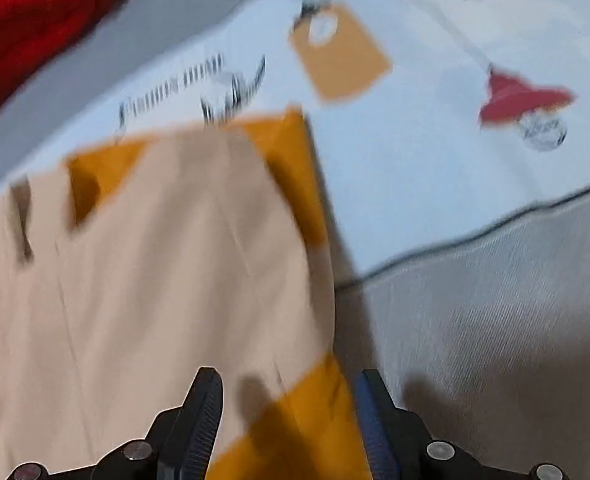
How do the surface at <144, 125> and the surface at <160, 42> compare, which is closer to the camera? surface at <144, 125>
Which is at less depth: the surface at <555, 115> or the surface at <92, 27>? surface at <555, 115>
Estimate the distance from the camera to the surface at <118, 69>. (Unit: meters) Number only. 0.397
